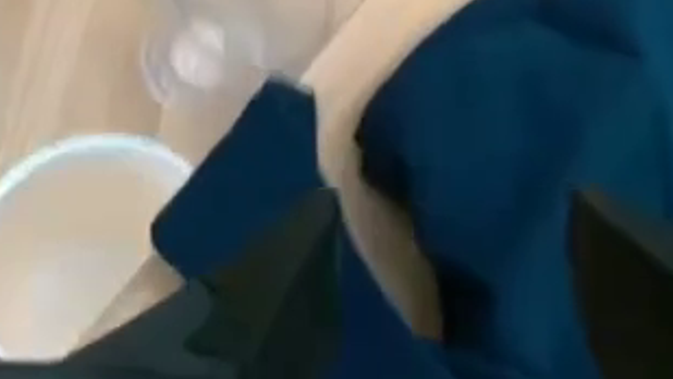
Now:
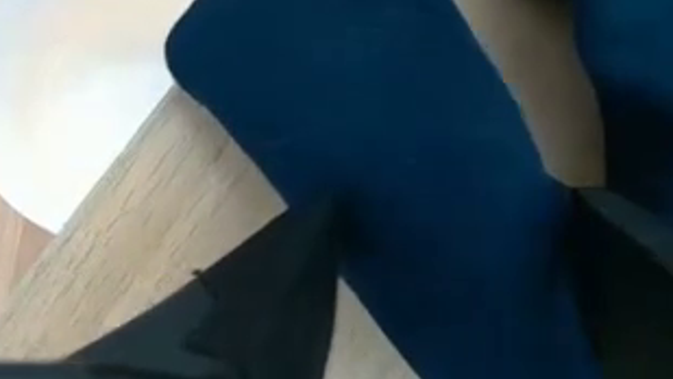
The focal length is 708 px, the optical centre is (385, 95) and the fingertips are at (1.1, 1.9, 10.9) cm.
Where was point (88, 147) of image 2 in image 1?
[61, 315]
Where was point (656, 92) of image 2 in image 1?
[465, 269]
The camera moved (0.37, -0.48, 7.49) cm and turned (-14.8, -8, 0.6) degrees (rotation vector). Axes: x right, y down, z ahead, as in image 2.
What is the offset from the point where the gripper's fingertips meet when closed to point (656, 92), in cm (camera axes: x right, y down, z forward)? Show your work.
Match in image 1: (465, 269)
Lens distortion: small
Without the rotation = (465, 269) rotated by (14.8, 8, -0.6) degrees = (565, 83)
Parallax in x = 565 - 656 = -91 px
Pixels from centre = 565 - 385 = 180 px
Depth = (focal length · move right - pixels from centre · move ahead) / parallax = (708 · 0.37 - 180 · 7.49) / (-91) = (261.96 - 1348.2) / (-91) = -1086.24 / (-91) = 11.9 cm
Right of the camera = (x - centre x) · depth / focal length = (656 - 385) · 11.9 / 708 = 4.6 cm
Down from the camera = (y - centre y) · depth / focal length = (92 - 95) · 11.9 / 708 = -0.1 cm
Offset = (right, down, depth) - fingertips = (4.6, -0.1, 11.9) - (1.1, 1.9, 10.9) = (3.5, -2.0, 1.0) cm
Is that point where the fingertips would close? no
